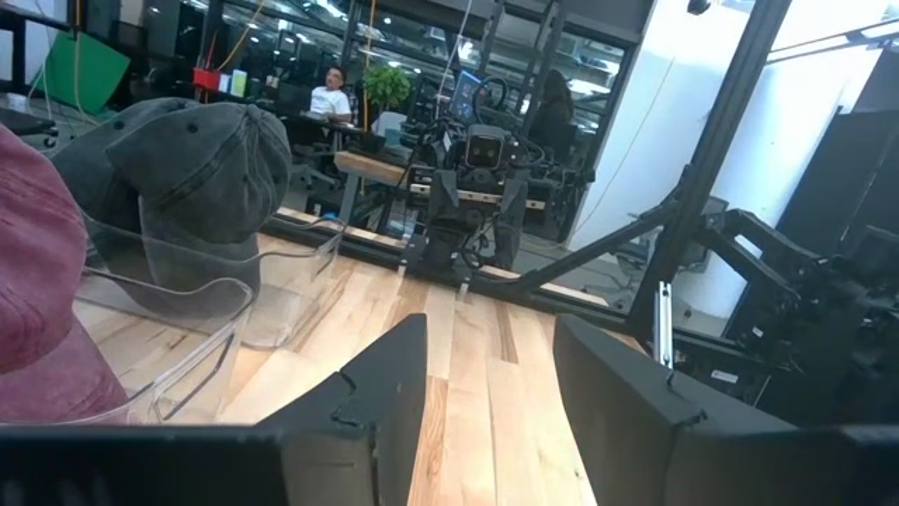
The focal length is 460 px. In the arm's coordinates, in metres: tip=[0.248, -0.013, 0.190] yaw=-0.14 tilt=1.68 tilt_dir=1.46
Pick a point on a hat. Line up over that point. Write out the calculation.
Hat: at (173, 173)
Going straight down, the gripper lands: below the image
Gap right in the image ≈ -0.249 m
Gap up in the image ≈ 0.288 m
Image right, in the arm's axes = (cos(yaw), sin(yaw)) = (cos(-0.14), sin(-0.14)) = (0.990, -0.140)
Image up, in the arm's axes = (-sin(yaw), cos(yaw)) = (0.140, 0.990)
Move = gap right × image right + gap up × image up = -0.249 × (0.990, -0.140) + 0.288 × (0.140, 0.990) = (-0.206, 0.320) m
Target = tip + move = (0.248, -0.013) + (-0.206, 0.320) = (0.042, 0.307) m
Length of the move = √((-0.206)² + 0.320²) = 0.381 m
Already lined up (within 0.02 m)? 0.381 ≥ 0.02, so no
